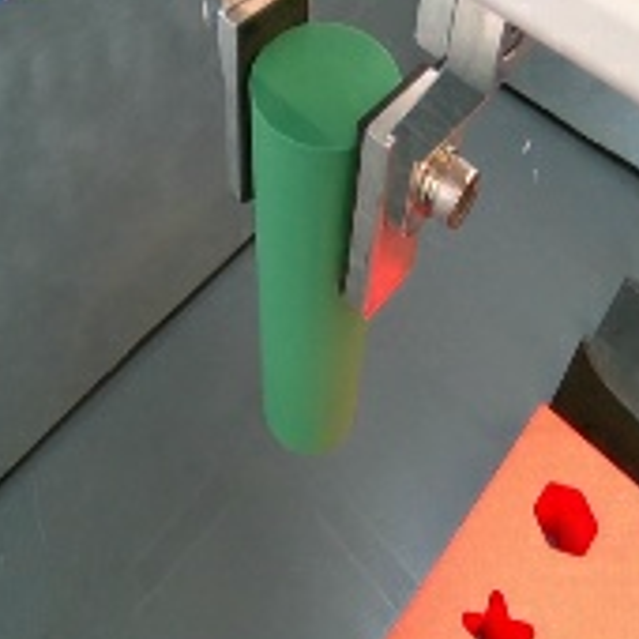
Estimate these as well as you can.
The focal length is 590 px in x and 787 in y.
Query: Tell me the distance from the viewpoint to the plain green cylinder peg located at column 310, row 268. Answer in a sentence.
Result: The estimated depth of the plain green cylinder peg located at column 310, row 268 from the camera is 148 mm.
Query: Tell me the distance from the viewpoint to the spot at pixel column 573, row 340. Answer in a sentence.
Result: The estimated depth of the spot at pixel column 573, row 340 from the camera is 468 mm.
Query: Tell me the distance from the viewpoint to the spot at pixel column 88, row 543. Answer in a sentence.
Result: The estimated depth of the spot at pixel column 88, row 543 from the camera is 379 mm.
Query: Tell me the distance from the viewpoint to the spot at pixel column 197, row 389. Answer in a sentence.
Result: The estimated depth of the spot at pixel column 197, row 389 from the camera is 437 mm.
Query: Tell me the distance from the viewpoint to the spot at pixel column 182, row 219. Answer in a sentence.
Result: The estimated depth of the spot at pixel column 182, row 219 from the camera is 461 mm.
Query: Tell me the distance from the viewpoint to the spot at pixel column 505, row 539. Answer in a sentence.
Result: The estimated depth of the spot at pixel column 505, row 539 from the camera is 338 mm.
